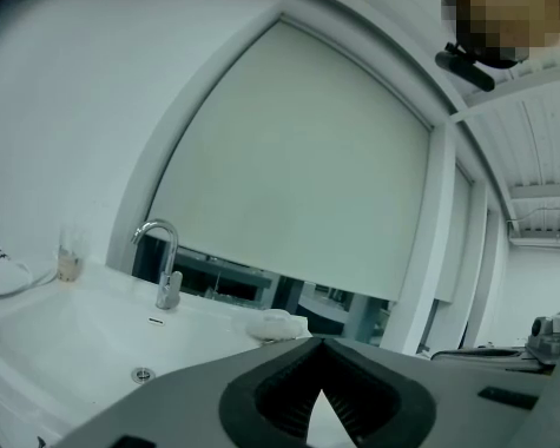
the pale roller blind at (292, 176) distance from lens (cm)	83.6
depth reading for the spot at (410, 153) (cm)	106.7
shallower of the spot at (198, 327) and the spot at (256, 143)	spot at (198, 327)
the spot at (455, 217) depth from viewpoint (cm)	119.7
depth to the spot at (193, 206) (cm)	73.1
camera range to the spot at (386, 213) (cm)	96.7
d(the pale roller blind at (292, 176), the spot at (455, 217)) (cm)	162.8
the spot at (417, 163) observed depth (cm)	108.2
